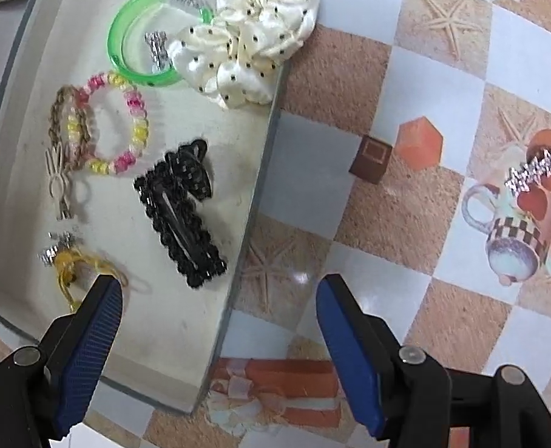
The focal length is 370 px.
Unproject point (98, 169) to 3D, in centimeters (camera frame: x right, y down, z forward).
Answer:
(-11.7, -3.6, 22.7)

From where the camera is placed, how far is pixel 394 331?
219 millimetres

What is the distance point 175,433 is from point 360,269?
0.175 m

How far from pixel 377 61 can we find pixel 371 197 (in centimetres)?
8.5

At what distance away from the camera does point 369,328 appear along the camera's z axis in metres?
0.095

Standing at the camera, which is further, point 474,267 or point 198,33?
point 474,267

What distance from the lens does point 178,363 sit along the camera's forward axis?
0.236m

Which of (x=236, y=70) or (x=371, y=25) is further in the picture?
(x=371, y=25)

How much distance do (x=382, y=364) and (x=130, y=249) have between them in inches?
7.72

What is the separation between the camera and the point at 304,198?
22.4 cm

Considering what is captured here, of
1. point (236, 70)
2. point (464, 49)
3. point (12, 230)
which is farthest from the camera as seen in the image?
point (12, 230)

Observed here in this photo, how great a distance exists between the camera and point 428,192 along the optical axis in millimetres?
213

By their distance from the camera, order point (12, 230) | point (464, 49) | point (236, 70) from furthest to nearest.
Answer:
point (12, 230)
point (464, 49)
point (236, 70)

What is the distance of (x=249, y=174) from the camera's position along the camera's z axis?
0.225 metres

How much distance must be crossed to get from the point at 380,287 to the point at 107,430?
0.231 metres

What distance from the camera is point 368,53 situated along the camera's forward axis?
0.214 metres

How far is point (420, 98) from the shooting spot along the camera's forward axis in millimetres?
211

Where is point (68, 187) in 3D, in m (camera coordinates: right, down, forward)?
(-0.147, -0.024, 0.236)

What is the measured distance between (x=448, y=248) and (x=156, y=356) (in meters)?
0.202

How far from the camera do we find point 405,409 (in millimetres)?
69

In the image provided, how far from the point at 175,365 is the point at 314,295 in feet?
0.347

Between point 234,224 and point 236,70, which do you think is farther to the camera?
point 234,224

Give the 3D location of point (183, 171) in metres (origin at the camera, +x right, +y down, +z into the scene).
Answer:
(-0.053, -0.030, 0.211)
